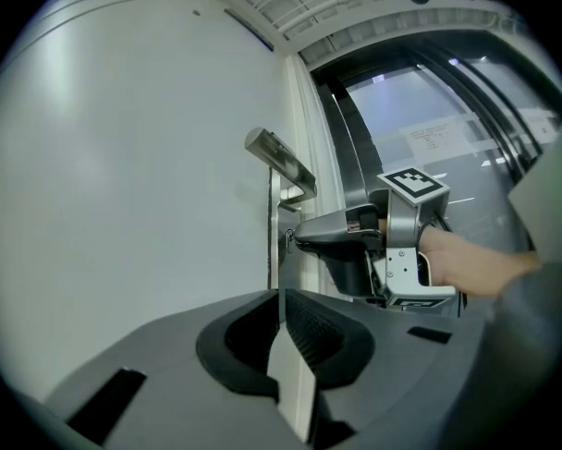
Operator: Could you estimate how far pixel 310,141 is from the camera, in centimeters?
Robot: About 31.2 cm.
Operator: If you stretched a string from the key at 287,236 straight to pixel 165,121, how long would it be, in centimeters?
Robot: About 21.1 cm.
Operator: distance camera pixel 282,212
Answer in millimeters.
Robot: About 208 mm.
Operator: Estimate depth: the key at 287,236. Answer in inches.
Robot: About 8.3 in.
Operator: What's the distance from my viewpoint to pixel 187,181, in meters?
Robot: About 0.117 m.
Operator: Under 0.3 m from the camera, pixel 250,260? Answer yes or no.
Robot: Yes.
